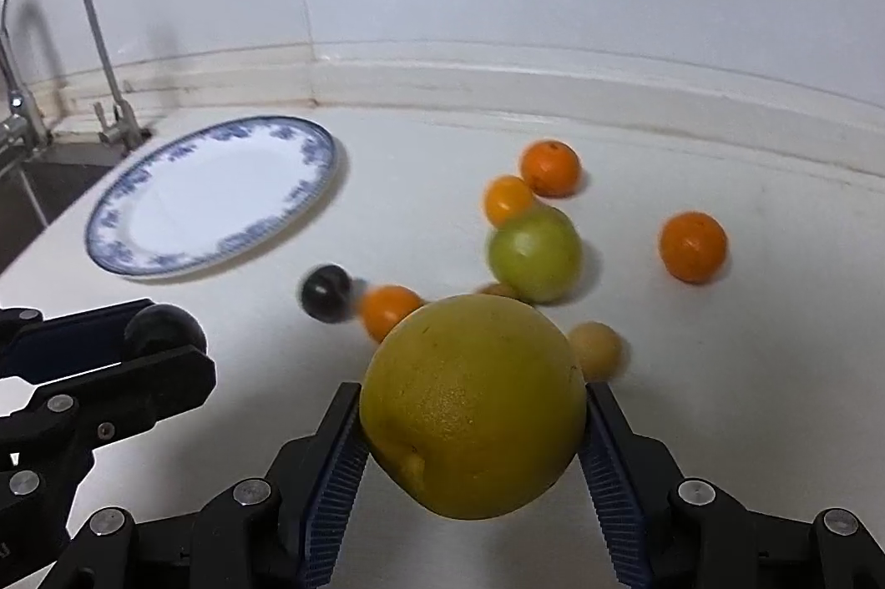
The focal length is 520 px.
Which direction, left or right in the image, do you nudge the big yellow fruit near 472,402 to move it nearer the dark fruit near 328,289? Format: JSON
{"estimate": "left"}
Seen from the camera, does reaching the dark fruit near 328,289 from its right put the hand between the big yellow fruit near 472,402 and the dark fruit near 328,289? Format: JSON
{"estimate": "yes"}
